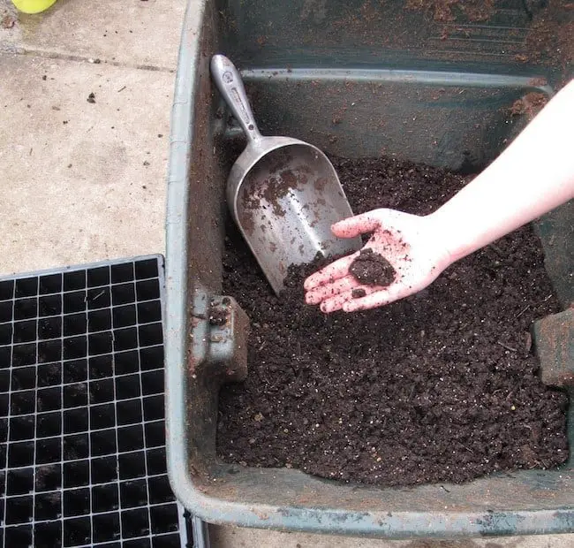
I'm checking: the metal scoop at x=280, y=191 further than 200 cm from the camera? Answer yes or no.
Answer: no
I'm checking: the spot at x=471, y=351 further than 59 cm from the camera? Answer yes or no.
Answer: yes
I'm checking: the spot at x=2, y=307 further than 200 cm from the camera? Answer yes or no.
Answer: no
I'm checking: the spot at x=456, y=378 further than 200 cm from the camera? Answer yes or no.
Answer: no
I'm checking: the spot at x=41, y=437 further than 42 cm from the camera? Answer yes or no.
Answer: yes
